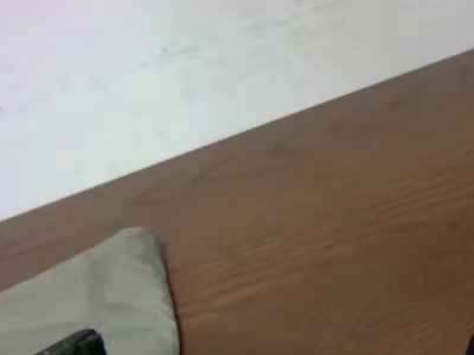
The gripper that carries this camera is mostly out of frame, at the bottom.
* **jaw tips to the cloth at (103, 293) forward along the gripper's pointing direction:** 20.0 cm
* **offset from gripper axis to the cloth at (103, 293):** Left: 16.0 cm, then down: 14.0 cm
